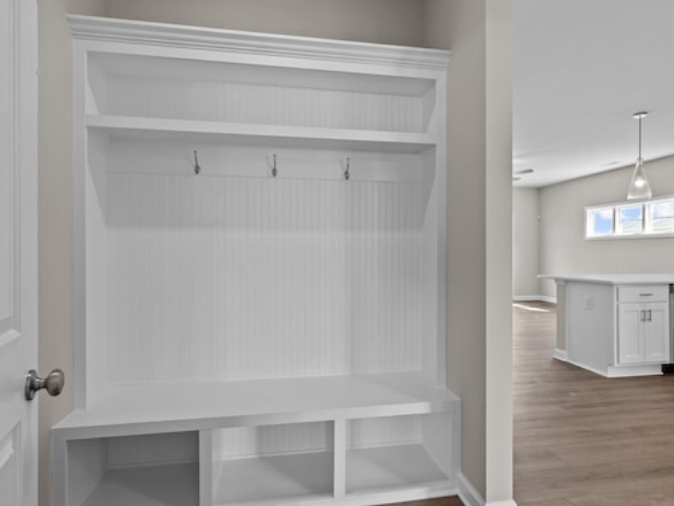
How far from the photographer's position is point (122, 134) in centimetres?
216

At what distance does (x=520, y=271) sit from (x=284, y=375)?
9.19 m

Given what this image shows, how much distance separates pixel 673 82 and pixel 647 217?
14.9 feet

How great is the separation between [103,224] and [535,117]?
4372mm

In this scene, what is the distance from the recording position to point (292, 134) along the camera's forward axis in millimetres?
2157

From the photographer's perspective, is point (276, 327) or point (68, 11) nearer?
point (68, 11)

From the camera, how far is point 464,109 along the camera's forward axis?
2.06 m

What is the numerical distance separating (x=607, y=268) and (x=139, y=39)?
885 cm

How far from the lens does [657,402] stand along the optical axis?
3.41m

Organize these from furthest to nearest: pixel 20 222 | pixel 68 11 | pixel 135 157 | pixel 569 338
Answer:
pixel 569 338 > pixel 135 157 > pixel 68 11 > pixel 20 222

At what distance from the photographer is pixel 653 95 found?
4053 millimetres

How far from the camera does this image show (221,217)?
2.39 meters

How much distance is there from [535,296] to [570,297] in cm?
625

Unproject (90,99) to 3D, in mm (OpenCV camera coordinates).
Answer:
(-1128, -700, 2052)

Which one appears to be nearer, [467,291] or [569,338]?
[467,291]

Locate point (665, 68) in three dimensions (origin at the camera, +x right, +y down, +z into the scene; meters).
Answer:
(2.60, -1.45, 3.43)

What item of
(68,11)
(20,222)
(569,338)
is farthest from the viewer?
(569,338)

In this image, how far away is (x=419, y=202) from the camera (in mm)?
2559

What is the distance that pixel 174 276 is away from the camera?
7.71 ft

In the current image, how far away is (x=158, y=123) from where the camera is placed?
2061 millimetres

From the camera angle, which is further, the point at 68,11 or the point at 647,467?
the point at 647,467

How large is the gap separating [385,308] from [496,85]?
4.25 feet

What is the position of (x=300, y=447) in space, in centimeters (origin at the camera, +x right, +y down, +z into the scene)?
(-20, 108, 244)
